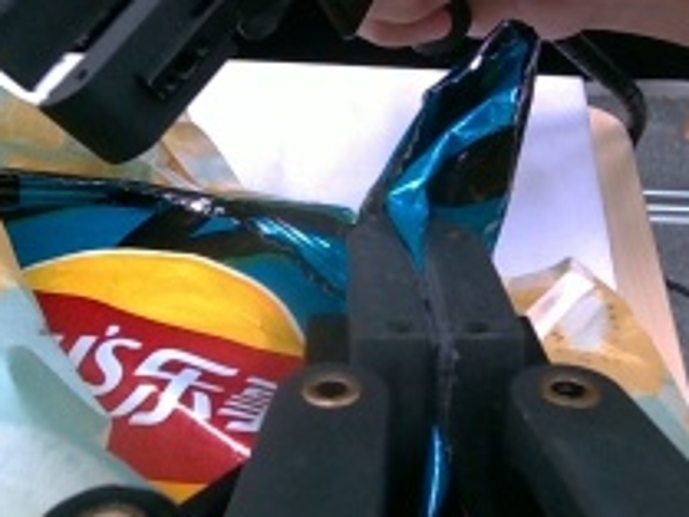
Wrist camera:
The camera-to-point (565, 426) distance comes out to 67 mm.
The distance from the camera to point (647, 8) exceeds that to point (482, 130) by 111 mm.
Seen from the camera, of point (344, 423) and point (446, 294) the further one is point (446, 294).
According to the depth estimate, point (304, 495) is 59 mm from the camera.
